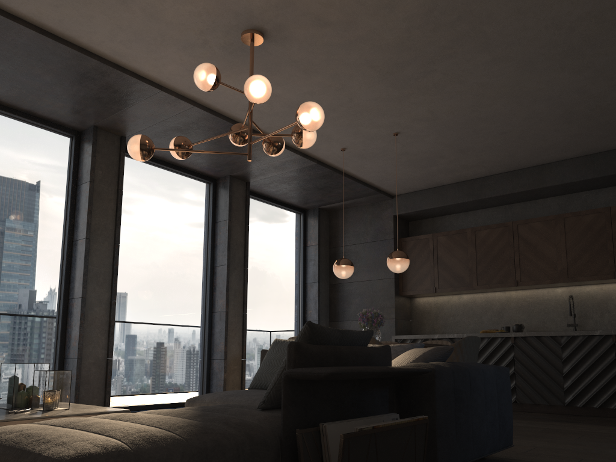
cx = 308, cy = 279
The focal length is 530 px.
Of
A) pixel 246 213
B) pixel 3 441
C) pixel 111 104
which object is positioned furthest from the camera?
pixel 246 213

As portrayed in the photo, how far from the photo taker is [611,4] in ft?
12.1

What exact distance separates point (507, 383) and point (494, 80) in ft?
9.12

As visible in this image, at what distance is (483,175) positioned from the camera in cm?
709

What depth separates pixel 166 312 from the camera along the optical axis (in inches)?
252

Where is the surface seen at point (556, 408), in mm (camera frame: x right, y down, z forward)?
(2887, 1501, 6180)

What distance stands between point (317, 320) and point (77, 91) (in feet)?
15.4

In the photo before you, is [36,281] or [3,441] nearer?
[3,441]

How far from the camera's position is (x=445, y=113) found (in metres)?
5.32

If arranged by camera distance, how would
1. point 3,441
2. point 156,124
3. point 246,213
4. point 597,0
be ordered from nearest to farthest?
point 3,441 → point 597,0 → point 156,124 → point 246,213

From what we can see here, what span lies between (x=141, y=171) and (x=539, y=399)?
5443mm

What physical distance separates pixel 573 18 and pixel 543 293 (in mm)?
3915

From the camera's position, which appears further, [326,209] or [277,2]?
[326,209]

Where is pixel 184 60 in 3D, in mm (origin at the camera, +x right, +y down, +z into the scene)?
(-1024, -1817, 4402)

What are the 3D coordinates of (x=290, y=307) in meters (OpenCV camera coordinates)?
(-0.26, 0.43, 8.19)

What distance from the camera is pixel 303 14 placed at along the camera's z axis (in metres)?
3.80

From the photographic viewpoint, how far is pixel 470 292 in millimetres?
7475

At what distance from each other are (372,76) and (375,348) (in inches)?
113

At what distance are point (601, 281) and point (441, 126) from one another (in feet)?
8.99

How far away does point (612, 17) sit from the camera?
3.82 meters

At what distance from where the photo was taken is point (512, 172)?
6905mm

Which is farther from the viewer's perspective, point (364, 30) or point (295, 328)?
point (295, 328)

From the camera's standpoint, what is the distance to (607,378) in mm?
5881
